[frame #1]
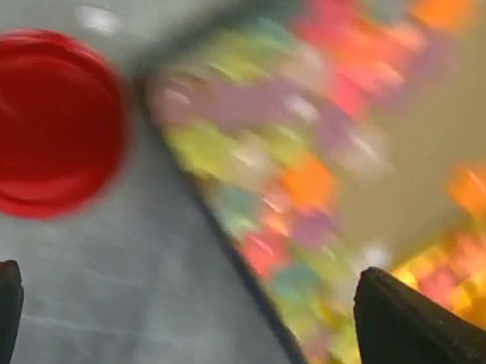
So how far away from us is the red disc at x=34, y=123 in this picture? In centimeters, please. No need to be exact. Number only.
21
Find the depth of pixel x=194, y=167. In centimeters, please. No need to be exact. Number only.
23
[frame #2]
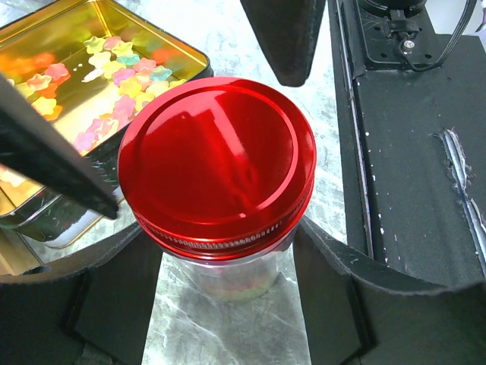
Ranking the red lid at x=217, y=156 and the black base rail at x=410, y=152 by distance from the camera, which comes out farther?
black base rail
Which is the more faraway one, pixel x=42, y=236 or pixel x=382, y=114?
pixel x=382, y=114
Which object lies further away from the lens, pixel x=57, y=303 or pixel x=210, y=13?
pixel x=210, y=13
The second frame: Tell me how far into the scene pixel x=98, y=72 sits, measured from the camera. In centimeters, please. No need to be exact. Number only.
28
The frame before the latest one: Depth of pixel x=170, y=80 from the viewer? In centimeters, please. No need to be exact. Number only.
22
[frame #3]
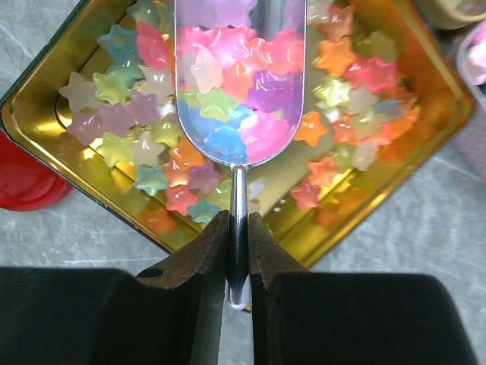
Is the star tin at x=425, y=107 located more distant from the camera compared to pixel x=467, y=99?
Yep
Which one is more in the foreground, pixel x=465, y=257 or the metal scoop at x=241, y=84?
metal scoop at x=241, y=84
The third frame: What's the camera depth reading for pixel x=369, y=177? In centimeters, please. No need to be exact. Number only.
19
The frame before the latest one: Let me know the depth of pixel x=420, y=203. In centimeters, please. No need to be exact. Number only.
21
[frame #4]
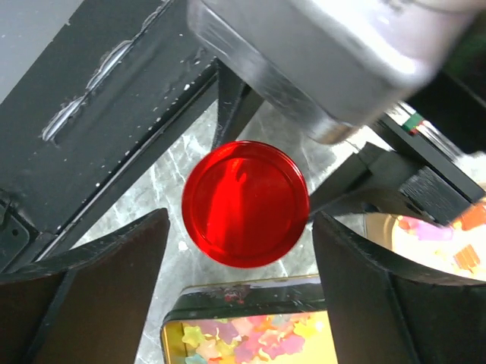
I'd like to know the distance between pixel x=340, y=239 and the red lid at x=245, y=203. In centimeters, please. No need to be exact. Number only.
5
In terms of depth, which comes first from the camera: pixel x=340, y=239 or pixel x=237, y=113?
pixel x=340, y=239
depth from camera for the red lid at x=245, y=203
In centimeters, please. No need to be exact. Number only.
14
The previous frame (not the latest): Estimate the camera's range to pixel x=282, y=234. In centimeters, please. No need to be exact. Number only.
21
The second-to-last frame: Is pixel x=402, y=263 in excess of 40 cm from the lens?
Nope
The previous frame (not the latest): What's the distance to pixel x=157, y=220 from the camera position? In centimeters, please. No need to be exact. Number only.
18
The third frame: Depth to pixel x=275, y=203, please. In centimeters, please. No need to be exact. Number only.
21
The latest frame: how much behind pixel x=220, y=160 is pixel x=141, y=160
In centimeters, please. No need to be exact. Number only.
13
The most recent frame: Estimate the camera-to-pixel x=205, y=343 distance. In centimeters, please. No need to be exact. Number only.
27
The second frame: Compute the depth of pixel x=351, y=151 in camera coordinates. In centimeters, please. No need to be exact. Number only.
24
